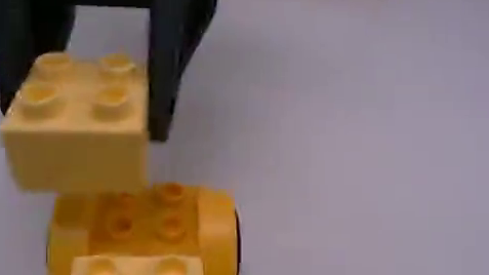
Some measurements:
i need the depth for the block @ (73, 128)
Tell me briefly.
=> Roughly 0.089 metres.
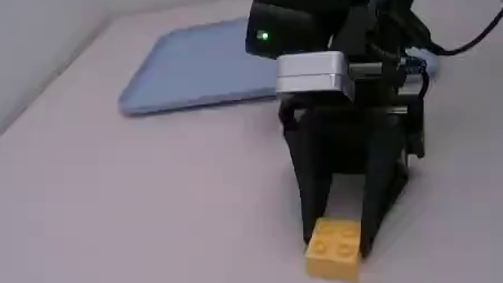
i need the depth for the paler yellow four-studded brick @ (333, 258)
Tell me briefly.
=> Roughly 0.275 metres.
